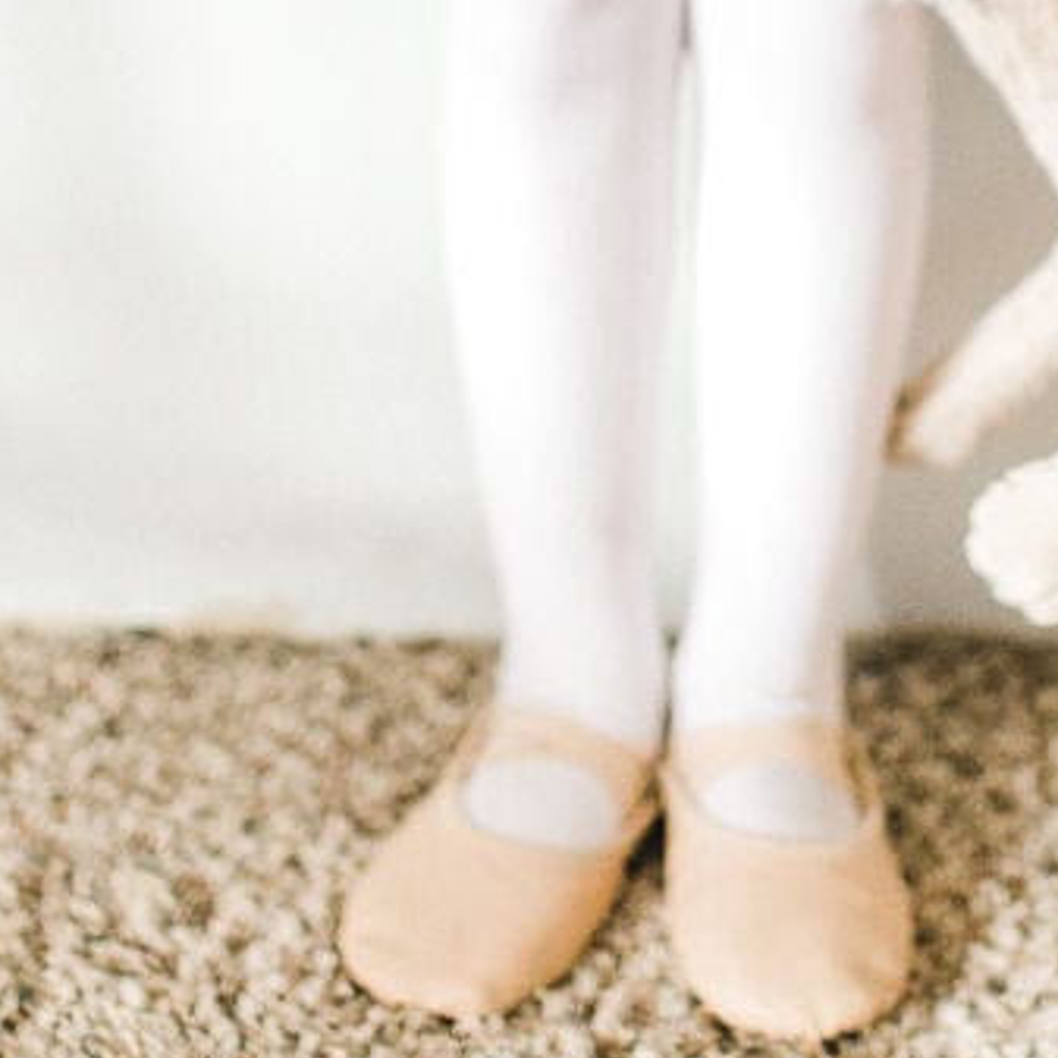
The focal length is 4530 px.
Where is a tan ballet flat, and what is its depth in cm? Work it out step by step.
Position in the image: (783, 890)
Endpoints: (729, 723), (830, 1034)
Apparent size = √((830 - 729)² + (1034 - 723)²) = 327 px
True size ≈ 8.6 cm
Depth = focal length · true size / apparent size = 4530 · 8.6 / 327 = 119.1 cm
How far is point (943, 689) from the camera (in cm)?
131.2
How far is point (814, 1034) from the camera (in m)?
1.17
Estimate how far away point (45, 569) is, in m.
1.33
